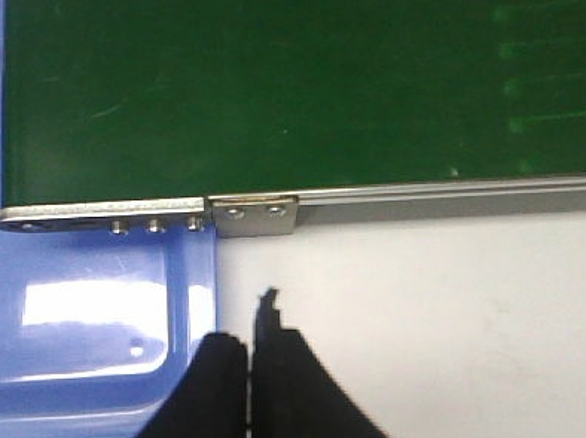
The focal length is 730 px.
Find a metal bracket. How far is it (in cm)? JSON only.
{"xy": [237, 214], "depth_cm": 28.0}
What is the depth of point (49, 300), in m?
0.326
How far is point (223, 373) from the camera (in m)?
0.103
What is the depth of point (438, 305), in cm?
32.1
